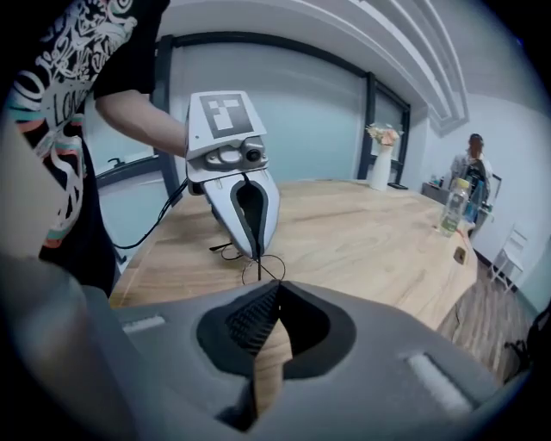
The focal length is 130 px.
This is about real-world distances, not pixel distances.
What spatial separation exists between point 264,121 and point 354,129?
91.3 centimetres

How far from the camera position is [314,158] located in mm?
1072

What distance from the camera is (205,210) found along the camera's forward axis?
0.341 metres

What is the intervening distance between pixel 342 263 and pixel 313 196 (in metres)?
0.308

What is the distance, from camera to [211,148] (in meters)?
0.118

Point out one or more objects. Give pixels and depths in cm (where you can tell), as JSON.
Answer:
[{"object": "bottle", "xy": [452, 207]}, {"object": "white vase", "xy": [379, 164], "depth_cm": 56.0}, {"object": "glasses", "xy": [263, 267]}]

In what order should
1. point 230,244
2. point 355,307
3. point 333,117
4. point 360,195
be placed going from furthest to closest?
point 333,117 > point 360,195 > point 230,244 > point 355,307

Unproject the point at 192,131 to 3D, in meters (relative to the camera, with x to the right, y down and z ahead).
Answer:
(-0.079, -0.080, 0.096)

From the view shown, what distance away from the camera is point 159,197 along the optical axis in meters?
0.767

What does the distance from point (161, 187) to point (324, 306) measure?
1.135 meters

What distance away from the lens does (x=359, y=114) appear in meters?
0.995

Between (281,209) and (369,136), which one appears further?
(369,136)

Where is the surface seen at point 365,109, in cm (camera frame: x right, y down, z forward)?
(89.4, -110.2, 95.2)

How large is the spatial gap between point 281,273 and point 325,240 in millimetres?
113

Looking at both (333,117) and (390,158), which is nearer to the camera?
(390,158)

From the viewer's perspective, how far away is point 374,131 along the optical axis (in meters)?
0.489

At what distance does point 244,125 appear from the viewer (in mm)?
126

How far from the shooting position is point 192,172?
0.122 metres
